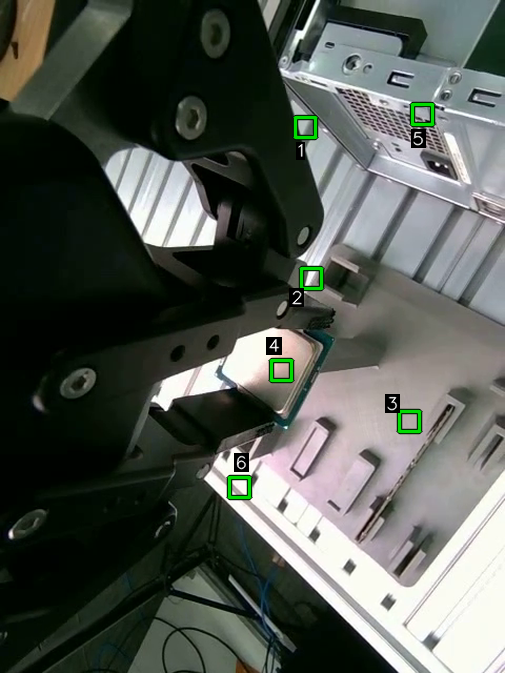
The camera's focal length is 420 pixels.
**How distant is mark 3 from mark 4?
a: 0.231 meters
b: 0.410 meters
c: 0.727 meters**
a

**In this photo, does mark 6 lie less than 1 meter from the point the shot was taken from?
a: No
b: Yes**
b

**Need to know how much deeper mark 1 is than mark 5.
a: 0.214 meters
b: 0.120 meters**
a

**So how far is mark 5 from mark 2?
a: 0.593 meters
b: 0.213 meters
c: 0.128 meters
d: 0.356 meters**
b

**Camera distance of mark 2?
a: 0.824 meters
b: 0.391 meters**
b

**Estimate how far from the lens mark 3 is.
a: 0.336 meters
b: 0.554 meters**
a

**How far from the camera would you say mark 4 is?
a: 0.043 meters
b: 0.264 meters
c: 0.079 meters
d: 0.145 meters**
d

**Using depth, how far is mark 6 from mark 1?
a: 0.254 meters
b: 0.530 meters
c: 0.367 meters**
c

